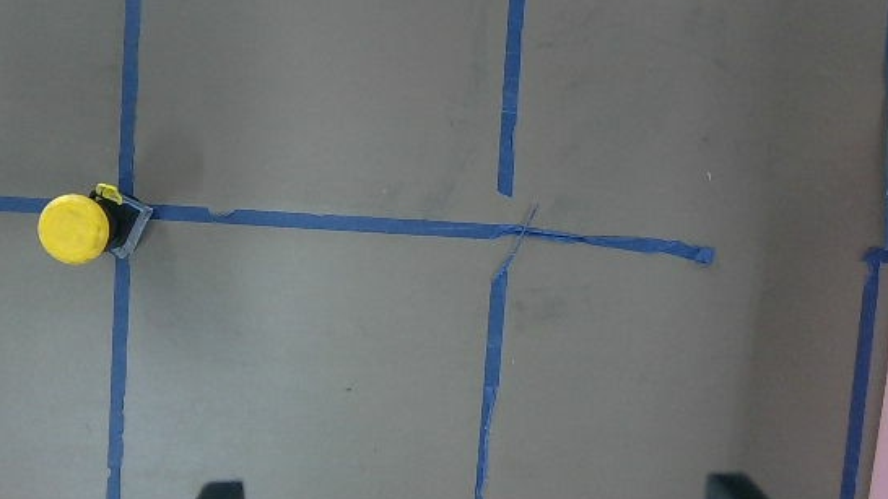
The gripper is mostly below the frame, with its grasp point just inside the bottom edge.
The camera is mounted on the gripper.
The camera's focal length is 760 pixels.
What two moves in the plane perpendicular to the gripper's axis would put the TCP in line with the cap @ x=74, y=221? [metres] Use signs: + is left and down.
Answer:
[0.200, -0.032]
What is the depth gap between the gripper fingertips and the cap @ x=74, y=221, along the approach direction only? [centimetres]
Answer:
25.5
